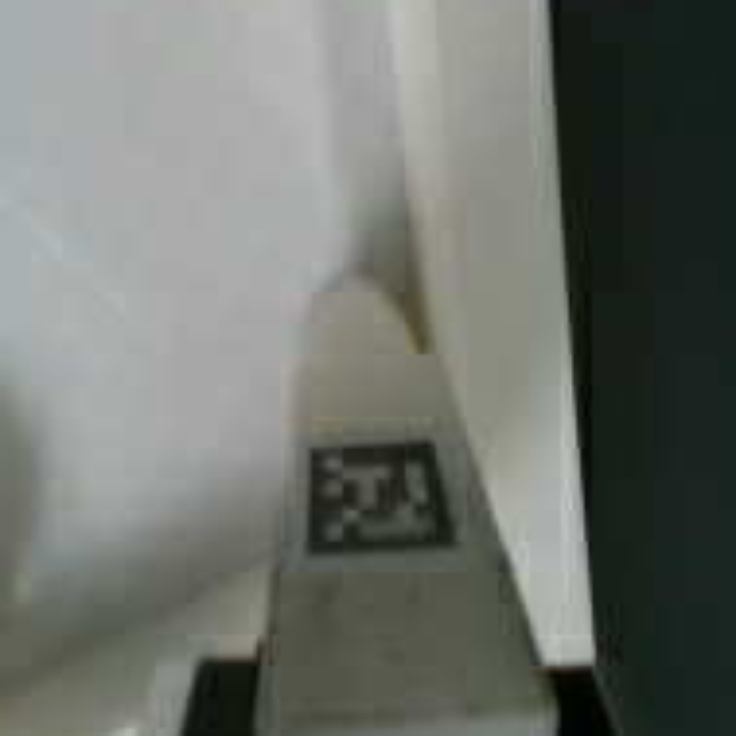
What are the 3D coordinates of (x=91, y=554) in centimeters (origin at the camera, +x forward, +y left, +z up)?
(15.4, 7.0, -2.7)

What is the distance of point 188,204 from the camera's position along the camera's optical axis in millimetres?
143

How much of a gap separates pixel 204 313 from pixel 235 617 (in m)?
0.04

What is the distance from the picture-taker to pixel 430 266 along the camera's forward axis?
128 mm

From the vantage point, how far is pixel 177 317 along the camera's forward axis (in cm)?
14.7

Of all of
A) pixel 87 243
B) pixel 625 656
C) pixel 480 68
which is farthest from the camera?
pixel 625 656

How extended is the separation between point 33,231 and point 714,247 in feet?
0.55

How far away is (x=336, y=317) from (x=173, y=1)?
0.174 ft

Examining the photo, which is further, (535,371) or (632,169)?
(632,169)

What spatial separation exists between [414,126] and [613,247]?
6.6cm

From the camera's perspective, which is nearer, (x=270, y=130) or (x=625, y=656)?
(x=270, y=130)

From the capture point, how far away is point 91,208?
5.52 inches

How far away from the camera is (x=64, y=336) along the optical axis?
14.4cm

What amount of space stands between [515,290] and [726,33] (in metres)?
0.07

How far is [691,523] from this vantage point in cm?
17.7

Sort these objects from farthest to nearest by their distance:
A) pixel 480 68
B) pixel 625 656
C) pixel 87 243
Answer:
pixel 625 656 > pixel 87 243 > pixel 480 68

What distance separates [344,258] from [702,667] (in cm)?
12.9

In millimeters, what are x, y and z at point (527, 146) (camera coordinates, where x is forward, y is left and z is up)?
(125, -32, 25)

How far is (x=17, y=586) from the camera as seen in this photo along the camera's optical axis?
0.15 m

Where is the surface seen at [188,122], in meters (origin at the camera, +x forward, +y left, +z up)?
(0.140, 0.041, 0.032)

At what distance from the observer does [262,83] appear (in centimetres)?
14.0

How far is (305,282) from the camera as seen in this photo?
0.15m

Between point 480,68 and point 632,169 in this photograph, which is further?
point 632,169
